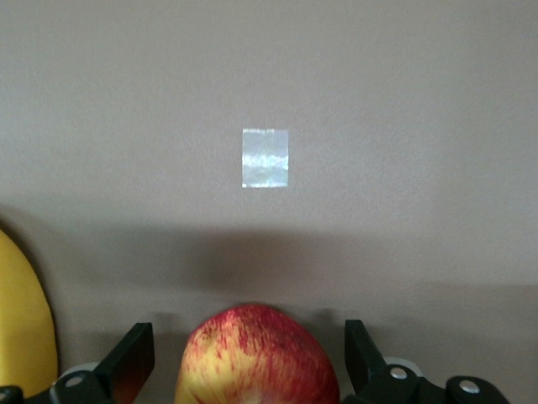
**Distance between end-effector fingertips and the apple near (256, 357)? Round it.**
About 5 centimetres straight-line.

